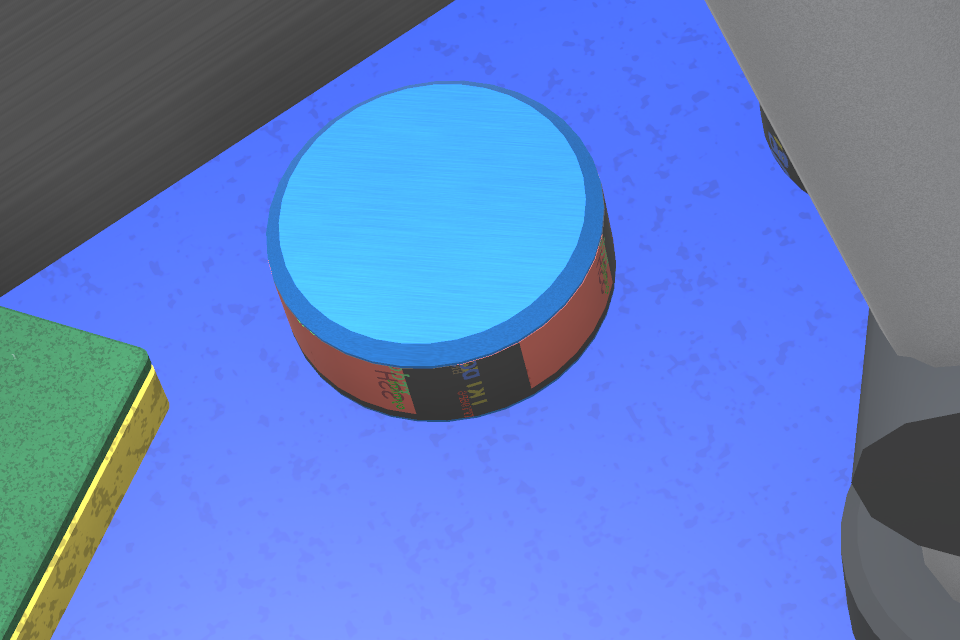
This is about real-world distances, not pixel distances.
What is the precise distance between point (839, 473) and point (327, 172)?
0.486ft

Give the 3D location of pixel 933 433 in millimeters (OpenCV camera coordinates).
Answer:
(90, 22, 672)

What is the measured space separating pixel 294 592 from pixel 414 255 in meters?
0.09

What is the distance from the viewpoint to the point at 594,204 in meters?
0.84

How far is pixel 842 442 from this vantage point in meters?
0.83

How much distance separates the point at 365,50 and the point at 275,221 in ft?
0.27

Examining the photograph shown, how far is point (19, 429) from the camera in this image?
2.741 ft

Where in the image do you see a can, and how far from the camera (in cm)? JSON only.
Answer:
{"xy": [442, 250], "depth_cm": 83.5}

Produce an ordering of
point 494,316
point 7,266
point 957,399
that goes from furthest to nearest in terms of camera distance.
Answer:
point 7,266 > point 494,316 > point 957,399

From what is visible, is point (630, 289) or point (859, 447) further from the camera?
point (630, 289)

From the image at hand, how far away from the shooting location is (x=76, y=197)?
88.1 cm

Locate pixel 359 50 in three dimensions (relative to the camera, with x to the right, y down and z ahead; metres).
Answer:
(-0.032, -0.072, 0.910)

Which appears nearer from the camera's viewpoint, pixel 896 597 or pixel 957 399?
pixel 957 399

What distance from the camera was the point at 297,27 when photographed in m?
0.89

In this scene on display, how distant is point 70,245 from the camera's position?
0.89 m

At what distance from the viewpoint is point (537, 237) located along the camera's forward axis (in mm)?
833

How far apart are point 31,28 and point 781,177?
196 mm

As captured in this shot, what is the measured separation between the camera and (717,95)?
891 mm
